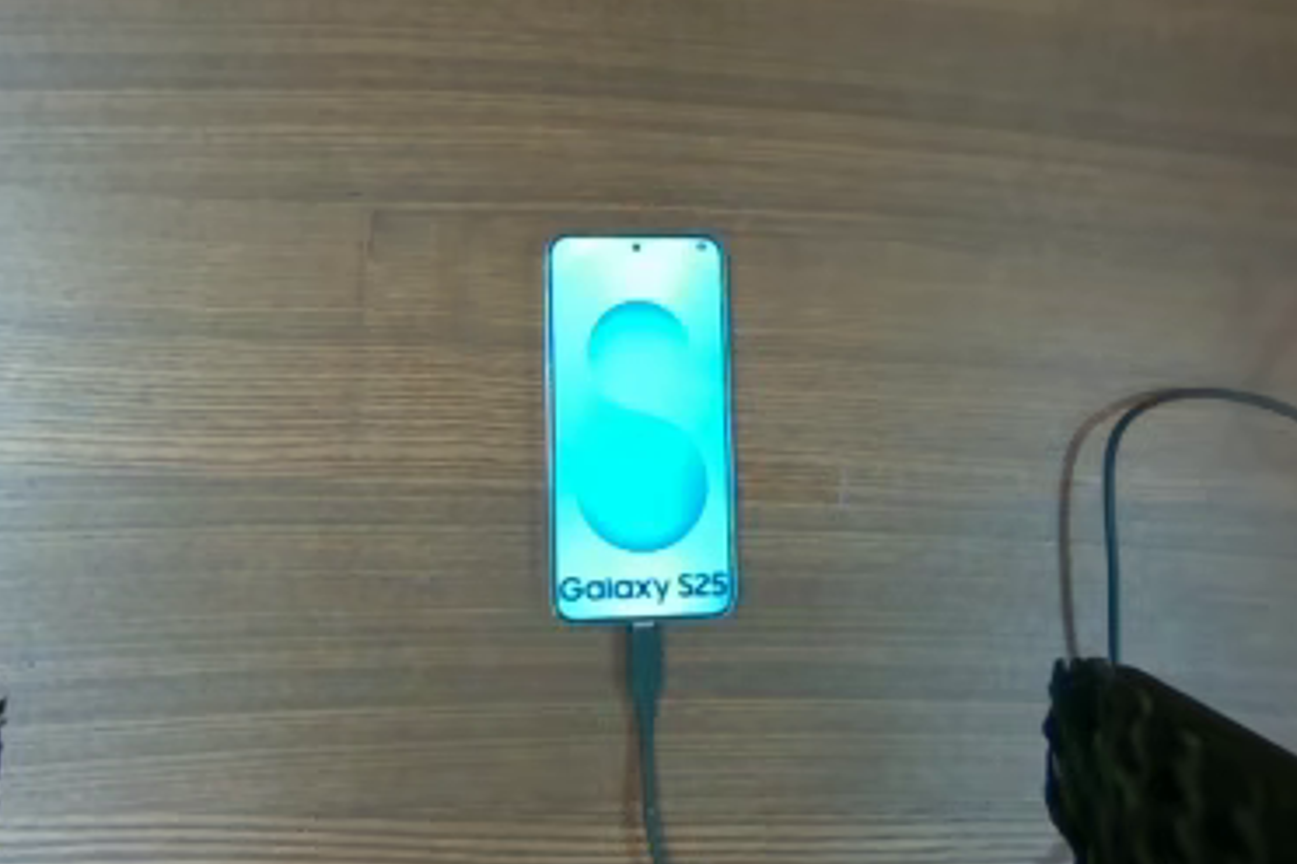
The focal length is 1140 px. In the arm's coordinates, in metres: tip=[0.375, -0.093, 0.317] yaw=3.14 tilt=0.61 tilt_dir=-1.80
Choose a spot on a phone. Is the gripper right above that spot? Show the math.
Phone: at (638, 288)
Spot straight below the gripper: (402, 527)
Error right in the image ≈ 0.088 m
Error up in the image ≈ 0.090 m
Image right, in the arm's axes = (cos(yaw), sin(yaw)) = (cos(3.14), sin(3.14)) = (-1.000, 0.002)
Image up, in the arm's axes = (-sin(yaw), cos(yaw)) = (-0.002, -1.000)
Move = error right × image right + error up × image up = 0.088 × (-1.000, 0.002) + 0.090 × (-0.002, -1.000) = (-0.088, -0.090) m
Goal = tip + move = (0.375, -0.093) + (-0.088, -0.090) = (0.287, -0.183) m
Distance to move = √((-0.088)² + (-0.090)²) = 0.126 m
Lined up (within 0.02 m)? 0.126 ≥ 0.02, so no
